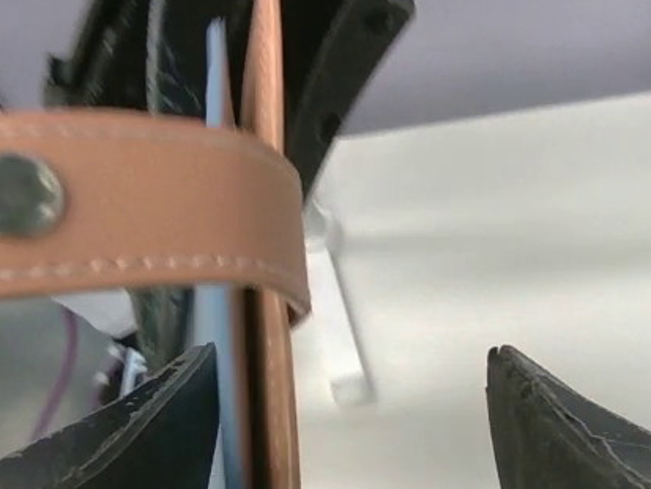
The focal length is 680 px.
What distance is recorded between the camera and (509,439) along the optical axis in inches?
4.89

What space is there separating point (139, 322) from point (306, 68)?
0.088 metres

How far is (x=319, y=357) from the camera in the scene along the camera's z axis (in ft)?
1.931

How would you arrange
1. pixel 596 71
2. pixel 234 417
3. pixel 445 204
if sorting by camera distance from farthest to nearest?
1. pixel 596 71
2. pixel 445 204
3. pixel 234 417

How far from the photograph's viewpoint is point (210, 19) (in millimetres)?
168

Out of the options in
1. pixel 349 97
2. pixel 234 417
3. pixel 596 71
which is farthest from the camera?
pixel 596 71

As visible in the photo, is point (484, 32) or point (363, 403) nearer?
point (363, 403)

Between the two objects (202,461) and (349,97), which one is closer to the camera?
(202,461)

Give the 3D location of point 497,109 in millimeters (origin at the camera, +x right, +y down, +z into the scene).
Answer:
(193, -150, 760)

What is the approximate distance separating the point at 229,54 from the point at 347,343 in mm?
421

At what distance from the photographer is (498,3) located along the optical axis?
0.660 m

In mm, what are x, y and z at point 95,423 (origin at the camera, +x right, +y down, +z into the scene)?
(-34, 26, 100)

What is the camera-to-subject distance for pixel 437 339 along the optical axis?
57.4cm

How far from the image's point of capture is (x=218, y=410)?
14.0 cm

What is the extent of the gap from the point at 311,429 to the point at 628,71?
1.630 feet

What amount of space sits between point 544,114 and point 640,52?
0.116m

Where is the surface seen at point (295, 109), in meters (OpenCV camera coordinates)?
(-0.008, -0.038, 0.194)

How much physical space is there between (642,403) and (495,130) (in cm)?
31.9

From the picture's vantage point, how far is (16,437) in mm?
605

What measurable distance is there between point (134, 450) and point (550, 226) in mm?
577

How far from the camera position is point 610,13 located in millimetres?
661

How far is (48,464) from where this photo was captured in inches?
3.28

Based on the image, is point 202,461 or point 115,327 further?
point 115,327
